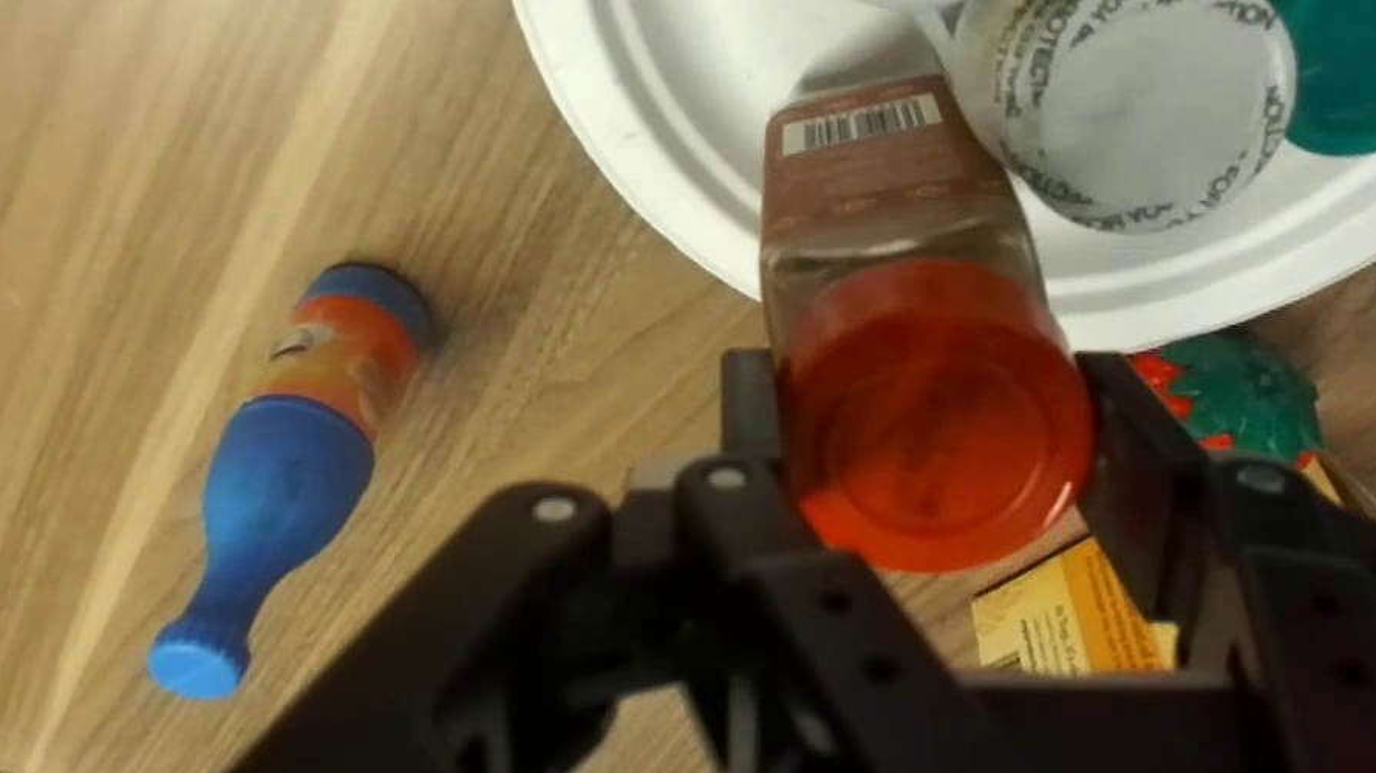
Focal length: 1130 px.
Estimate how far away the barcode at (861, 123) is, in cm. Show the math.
True size ≈ 2.9 cm
Opposite edges: (783, 140), (937, 107)
Size in the image = √((937 - 783)² + (140 - 107)²) = 157 px
Distance = focal length · true size / size in the image = 1130 · 2.9 / 157 = 20.9 cm
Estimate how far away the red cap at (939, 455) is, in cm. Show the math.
True size ≈ 4.4 cm
Opposite edges: (924, 260), (949, 570)
Size in the image = √((949 - 924)² + (570 - 260)²) = 311 px
Distance = focal length · true size / size in the image = 1130 · 4.4 / 311 = 16.0 cm
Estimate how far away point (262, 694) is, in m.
0.405
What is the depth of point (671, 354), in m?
0.301
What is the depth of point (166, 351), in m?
0.311
